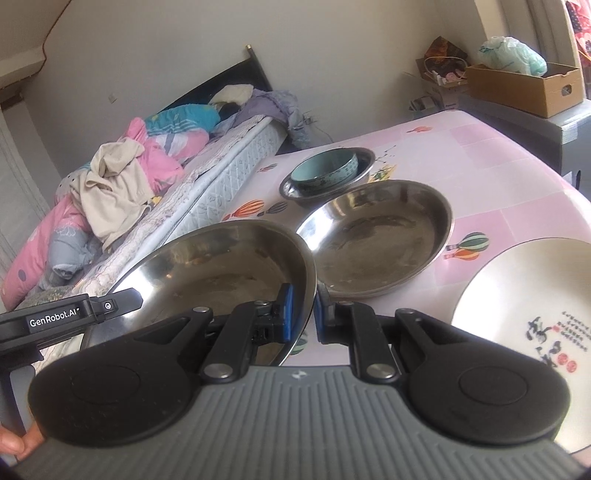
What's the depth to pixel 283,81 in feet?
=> 5.9
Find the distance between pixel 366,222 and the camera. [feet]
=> 1.2
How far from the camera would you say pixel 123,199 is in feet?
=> 2.9
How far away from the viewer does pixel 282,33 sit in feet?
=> 5.2
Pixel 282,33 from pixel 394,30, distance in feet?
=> 2.5
